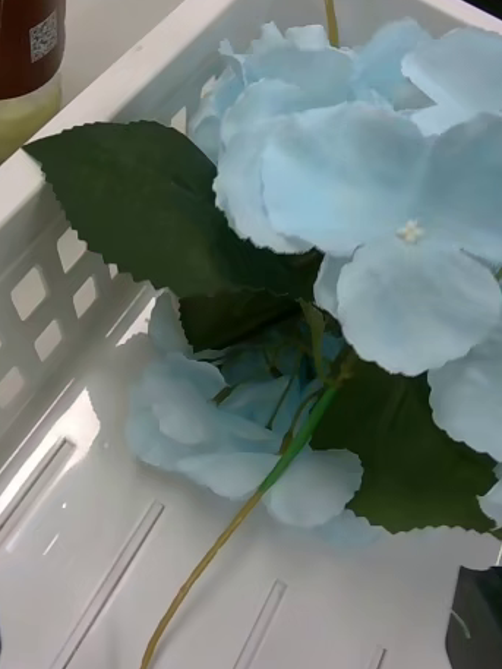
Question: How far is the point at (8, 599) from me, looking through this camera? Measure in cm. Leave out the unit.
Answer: 22.3

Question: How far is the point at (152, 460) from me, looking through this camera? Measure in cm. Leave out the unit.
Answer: 23.3

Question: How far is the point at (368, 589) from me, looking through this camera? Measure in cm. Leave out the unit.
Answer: 25.4

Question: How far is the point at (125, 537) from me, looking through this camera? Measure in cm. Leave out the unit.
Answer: 24.0

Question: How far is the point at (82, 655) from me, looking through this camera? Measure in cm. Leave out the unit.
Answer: 22.1

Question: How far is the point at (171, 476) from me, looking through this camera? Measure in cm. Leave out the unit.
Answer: 25.3

